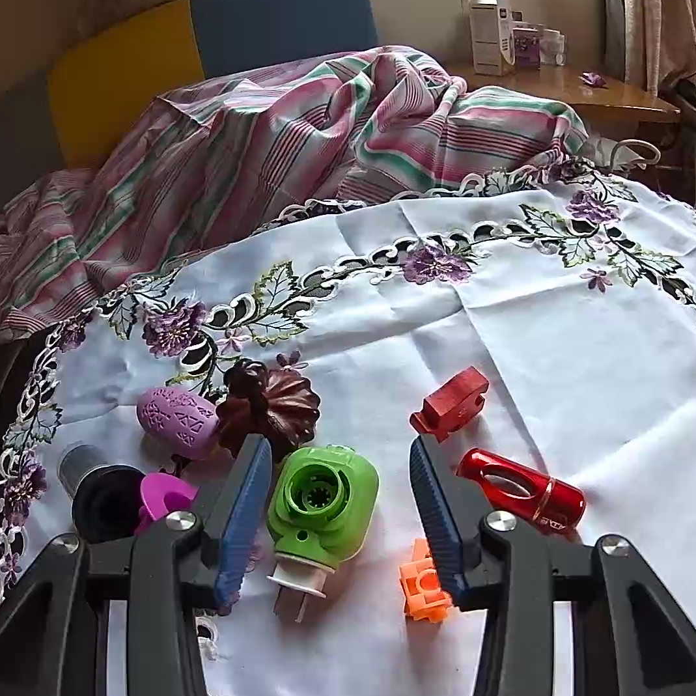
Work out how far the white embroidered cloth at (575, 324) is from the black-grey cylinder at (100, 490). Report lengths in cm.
34.3 centimetres or so.
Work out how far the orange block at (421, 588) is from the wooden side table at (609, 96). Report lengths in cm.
101.7 centimetres or so.
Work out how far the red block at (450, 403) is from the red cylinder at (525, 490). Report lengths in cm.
6.4 centimetres or so.
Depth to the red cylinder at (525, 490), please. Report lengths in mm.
The camera is 179 millimetres from the red cylinder at (525, 490).
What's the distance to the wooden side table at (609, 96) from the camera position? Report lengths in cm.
Its depth is about 64.0 centimetres.
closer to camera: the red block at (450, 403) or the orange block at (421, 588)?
That's the orange block.
